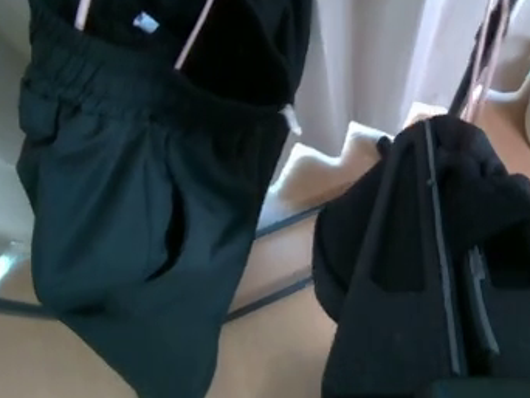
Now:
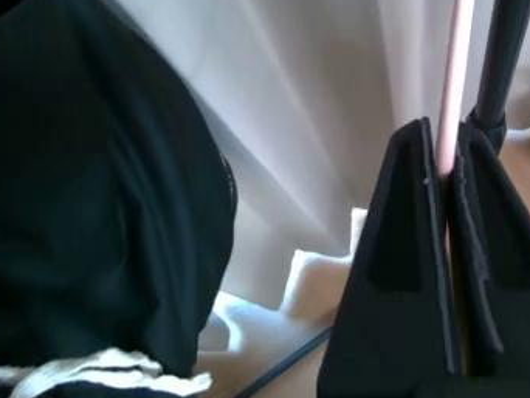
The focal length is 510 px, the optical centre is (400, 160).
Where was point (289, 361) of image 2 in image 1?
[273, 227]
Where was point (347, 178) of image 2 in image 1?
[358, 88]
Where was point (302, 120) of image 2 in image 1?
[350, 21]
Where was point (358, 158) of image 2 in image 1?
[374, 71]
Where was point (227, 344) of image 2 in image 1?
hidden
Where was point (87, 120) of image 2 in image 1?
out of view
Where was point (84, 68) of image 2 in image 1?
out of view
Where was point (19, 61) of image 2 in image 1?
out of view
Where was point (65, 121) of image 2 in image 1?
out of view
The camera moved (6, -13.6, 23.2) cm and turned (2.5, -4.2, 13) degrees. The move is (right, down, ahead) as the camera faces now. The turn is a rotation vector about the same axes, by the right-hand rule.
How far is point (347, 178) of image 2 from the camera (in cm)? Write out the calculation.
Match in image 1: (358, 88)
Lens distortion: small
Without the rotation = (358, 88) rotated by (-2.5, 4.2, -13) degrees = (383, 118)
Shift in y = 118 - 178 = -60 px
Pixels from centre = 118 - 160 = -42 px
Depth = (focal length × move down - pixels from centre × move ahead) / shift = (510 × (-13.6) - (-42) × 23.2) / (-60) = (-6936 - (-974.4)) / (-60) = -5961.6 / (-60) = 99.4 cm
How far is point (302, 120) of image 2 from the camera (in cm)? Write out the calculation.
Match in image 1: (350, 21)
Lens distortion: small
Without the rotation = (350, 21) rotated by (-2.5, 4.2, -13) degrees = (361, 56)
Shift in y = 56 - 120 = -64 px
Pixels from centre = 56 - 160 = -104 px
Depth = (focal length × move down - pixels from centre × move ahead) / shift = (510 × (-13.6) - (-104) × 23.2) / (-64) = (-6936 - (-2412.8)) / (-64) = -4523.2 / (-64) = 70.7 cm
